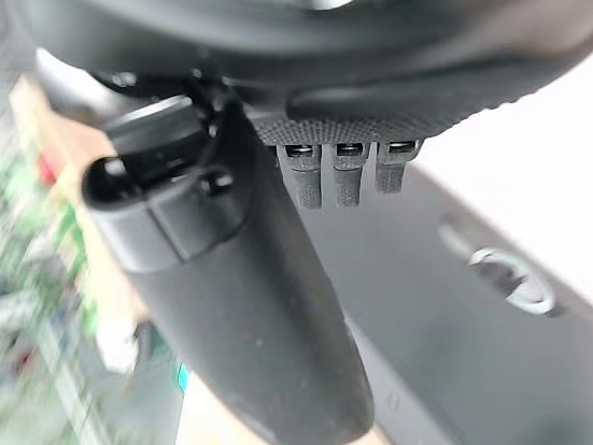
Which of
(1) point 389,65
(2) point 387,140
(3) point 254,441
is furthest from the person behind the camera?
(3) point 254,441

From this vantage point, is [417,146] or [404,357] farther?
[404,357]

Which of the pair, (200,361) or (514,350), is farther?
(514,350)

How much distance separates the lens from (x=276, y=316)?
0.218ft

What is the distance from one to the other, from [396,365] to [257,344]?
0.316m

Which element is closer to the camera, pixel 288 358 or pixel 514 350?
pixel 288 358

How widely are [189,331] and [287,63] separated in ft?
0.170

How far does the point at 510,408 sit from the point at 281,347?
388mm

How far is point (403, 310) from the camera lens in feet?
1.289

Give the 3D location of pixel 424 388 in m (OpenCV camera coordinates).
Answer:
(0.132, 0.172, 0.321)

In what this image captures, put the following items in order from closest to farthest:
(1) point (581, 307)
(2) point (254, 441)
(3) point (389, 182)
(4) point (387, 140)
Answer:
(4) point (387, 140), (3) point (389, 182), (2) point (254, 441), (1) point (581, 307)

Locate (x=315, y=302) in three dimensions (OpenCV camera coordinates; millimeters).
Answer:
(4, 19, 75)

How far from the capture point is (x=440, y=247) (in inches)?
20.25

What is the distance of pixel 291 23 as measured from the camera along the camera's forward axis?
4.6 cm

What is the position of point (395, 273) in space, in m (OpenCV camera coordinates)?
(0.136, 0.071, 0.440)

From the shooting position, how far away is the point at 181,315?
0.062 meters

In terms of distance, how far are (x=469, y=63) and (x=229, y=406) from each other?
86 mm

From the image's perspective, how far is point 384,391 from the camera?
0.310 meters

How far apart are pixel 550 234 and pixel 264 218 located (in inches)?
23.61

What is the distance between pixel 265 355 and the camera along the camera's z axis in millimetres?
68

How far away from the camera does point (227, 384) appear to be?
0.233ft

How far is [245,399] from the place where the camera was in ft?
0.244

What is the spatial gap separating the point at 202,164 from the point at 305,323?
0.133 feet
